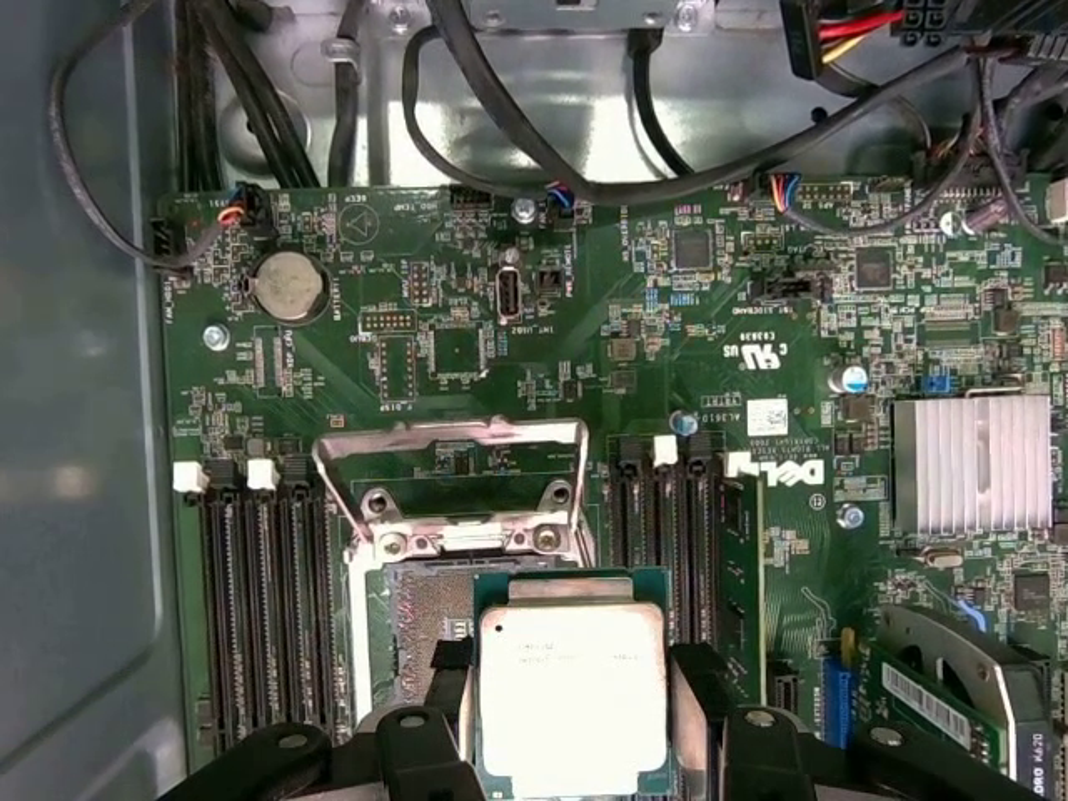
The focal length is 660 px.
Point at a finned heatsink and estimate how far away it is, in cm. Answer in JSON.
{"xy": [973, 471], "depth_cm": 20.0}
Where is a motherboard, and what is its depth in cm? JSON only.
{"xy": [436, 387], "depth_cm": 20.3}
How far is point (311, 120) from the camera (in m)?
0.22
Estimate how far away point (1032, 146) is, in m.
0.21
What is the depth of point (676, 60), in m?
0.22
